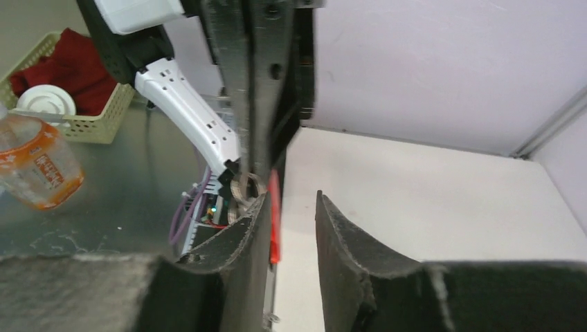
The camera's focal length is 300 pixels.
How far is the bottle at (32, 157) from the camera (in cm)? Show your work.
Physical span ~ 12.1 cm
Opposite edges: (12, 193), (51, 126)
Span in the image = sqrt((51 - 12)**2 + (193 - 126)**2) = 78 px
Depth = focal length * physical span / span in the image = 300 * 12.1 / 78 = 46.5 cm
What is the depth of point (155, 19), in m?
0.346
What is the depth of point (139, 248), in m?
0.498
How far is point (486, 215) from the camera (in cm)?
66.7
